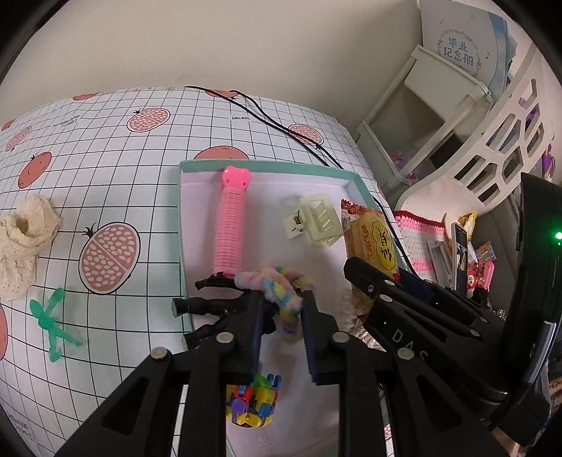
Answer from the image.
The camera's distance to pixel (281, 64) is greater than its distance to pixel (234, 210) by 151 mm.
The camera depth at pixel (266, 361) is 155 mm.
Of the pair pixel (282, 302) and pixel (420, 118), the one farther out is pixel (420, 118).
